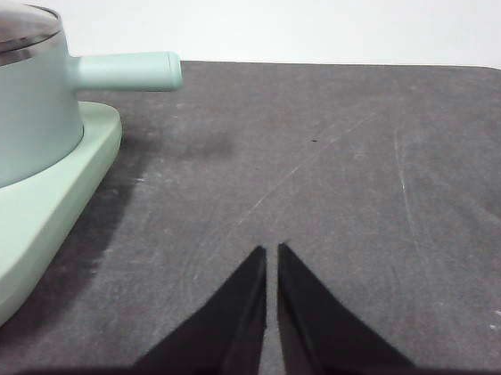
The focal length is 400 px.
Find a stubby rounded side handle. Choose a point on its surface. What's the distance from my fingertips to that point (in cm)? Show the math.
Where the fingertips would meet: pixel (273, 258), depth ≈ 12.3 cm
Stubby rounded side handle: pixel (139, 70), depth ≈ 31.0 cm
Forward = object depth - fingertip depth = 31.0 - 12.3 = 18.7 cm
Right of the fingertips ≈ -10.2 cm
Down from the fingertips ≈ -10.0 cm
Distance = √(forward² + right² + down²) = √(18.7² + (-10.2)² + (-10.0)²) = 23.5 cm
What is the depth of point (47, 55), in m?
0.28
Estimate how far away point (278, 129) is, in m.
0.48
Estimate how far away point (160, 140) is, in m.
0.45
